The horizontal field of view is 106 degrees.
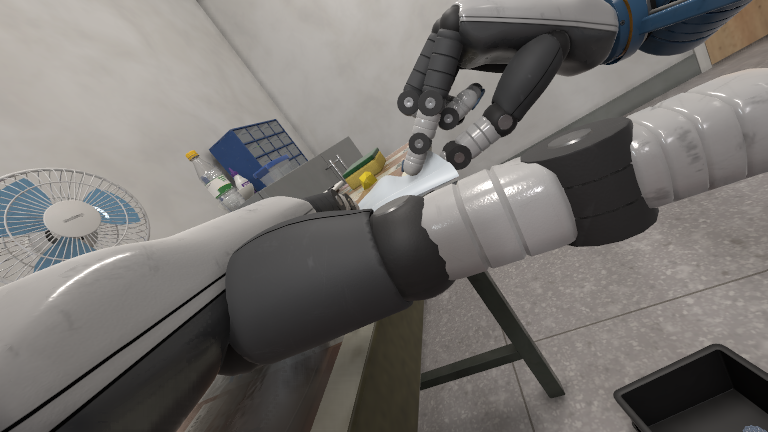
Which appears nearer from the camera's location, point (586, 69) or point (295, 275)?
point (295, 275)

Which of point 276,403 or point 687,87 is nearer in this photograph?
point 276,403

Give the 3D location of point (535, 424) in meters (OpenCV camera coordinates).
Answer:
(0.376, 0.518, 0.729)

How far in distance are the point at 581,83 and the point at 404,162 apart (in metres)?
1.999

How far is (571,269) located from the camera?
41.58 inches

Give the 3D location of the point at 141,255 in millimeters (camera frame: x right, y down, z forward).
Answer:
(-62, 10, 75)

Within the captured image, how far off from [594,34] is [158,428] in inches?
13.38

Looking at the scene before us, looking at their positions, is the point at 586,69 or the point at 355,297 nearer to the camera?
the point at 355,297

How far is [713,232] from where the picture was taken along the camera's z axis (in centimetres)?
85.6

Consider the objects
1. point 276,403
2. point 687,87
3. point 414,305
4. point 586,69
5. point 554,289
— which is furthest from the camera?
point 687,87

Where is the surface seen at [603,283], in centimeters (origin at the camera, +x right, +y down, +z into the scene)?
(69.8, 21.5, 93.4)

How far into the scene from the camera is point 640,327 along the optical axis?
766mm

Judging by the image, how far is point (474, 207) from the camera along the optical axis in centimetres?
7.2

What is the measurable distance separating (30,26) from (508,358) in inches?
70.27

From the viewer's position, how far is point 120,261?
0.071m

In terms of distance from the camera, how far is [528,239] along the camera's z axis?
7.1 cm

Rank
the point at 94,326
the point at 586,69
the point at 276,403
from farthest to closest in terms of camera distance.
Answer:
1. the point at 586,69
2. the point at 276,403
3. the point at 94,326

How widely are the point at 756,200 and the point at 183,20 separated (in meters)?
2.603

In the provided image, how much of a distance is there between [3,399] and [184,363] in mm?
27

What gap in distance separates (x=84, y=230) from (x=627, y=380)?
48.42 inches

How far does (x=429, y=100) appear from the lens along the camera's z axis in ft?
0.847

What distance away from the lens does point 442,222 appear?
0.075m

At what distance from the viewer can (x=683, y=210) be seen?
97.7 centimetres
